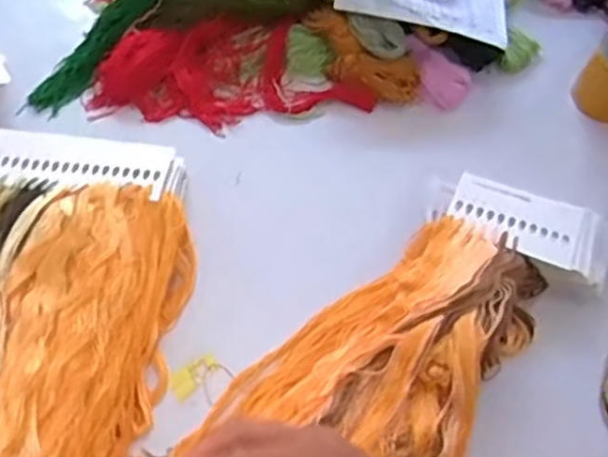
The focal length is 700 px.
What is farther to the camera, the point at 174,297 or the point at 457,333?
the point at 174,297

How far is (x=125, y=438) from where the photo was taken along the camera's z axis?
0.629m

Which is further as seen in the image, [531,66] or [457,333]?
[531,66]

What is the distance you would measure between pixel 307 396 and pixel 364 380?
54mm

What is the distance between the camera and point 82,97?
0.839 metres

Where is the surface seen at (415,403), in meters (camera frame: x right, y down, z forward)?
(0.098, 0.156, 0.617)

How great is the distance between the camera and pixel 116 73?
835 mm

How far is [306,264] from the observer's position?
0.784 meters

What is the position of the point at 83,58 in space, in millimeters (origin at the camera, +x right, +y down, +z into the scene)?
(-268, -207, 849)

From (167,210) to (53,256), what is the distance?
0.120 meters

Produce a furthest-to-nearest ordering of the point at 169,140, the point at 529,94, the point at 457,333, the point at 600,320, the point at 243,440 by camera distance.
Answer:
the point at 529,94, the point at 169,140, the point at 600,320, the point at 457,333, the point at 243,440

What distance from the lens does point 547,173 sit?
0.832 metres

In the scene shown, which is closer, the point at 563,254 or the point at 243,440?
the point at 243,440

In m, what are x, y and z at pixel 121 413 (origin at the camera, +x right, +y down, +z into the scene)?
(-0.167, 0.169, 0.636)

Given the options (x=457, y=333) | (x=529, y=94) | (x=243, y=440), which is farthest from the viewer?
(x=529, y=94)

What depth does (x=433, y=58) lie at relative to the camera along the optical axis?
84.8 cm

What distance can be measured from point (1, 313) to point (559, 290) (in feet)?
1.792

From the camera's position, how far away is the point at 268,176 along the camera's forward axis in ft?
2.576

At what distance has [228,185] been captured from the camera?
2.566 ft

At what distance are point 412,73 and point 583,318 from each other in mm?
339

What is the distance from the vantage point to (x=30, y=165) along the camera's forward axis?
2.420 feet

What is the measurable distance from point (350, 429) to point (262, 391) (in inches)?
3.86

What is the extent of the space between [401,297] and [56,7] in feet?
1.896
